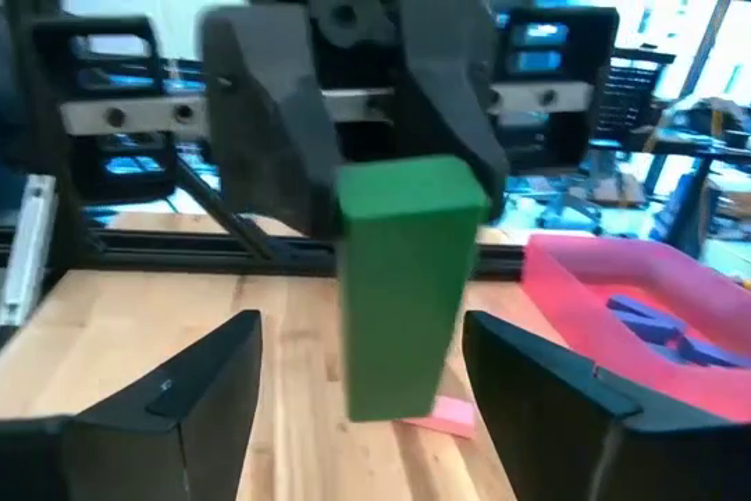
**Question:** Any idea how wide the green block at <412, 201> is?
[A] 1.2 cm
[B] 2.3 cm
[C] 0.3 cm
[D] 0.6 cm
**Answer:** [B]

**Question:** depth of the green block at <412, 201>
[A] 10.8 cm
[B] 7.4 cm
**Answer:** [B]

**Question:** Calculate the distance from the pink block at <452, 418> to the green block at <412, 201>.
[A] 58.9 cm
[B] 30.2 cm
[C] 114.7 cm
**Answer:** [B]

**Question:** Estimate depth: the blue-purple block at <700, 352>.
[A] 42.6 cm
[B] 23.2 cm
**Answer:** [A]

